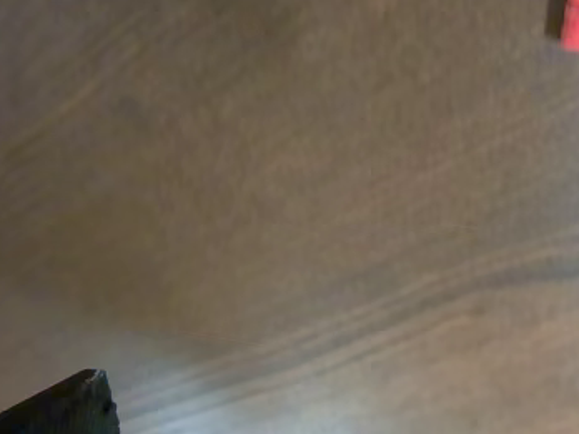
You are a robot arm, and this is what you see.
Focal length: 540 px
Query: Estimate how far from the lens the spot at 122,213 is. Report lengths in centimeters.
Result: around 29.1 centimeters
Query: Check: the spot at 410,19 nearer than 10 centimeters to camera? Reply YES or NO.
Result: NO
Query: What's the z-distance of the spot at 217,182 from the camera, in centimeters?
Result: around 26.5 centimeters
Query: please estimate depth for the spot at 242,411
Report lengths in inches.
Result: around 12.2 inches
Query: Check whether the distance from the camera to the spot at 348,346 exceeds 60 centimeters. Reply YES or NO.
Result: NO
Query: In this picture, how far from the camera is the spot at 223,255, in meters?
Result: around 0.278 meters
